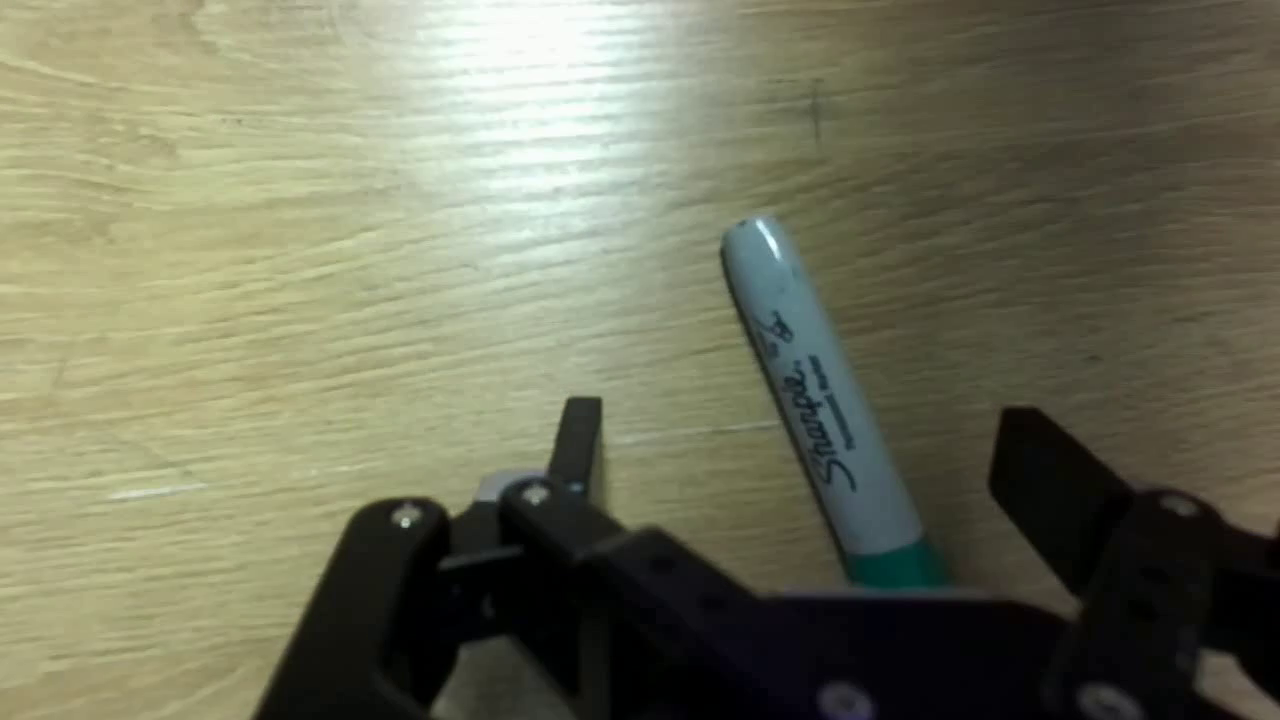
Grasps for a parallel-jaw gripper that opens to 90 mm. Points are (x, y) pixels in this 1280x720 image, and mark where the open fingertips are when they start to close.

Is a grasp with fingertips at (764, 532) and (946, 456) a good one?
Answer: Yes

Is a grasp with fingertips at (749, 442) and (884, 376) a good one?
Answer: Yes

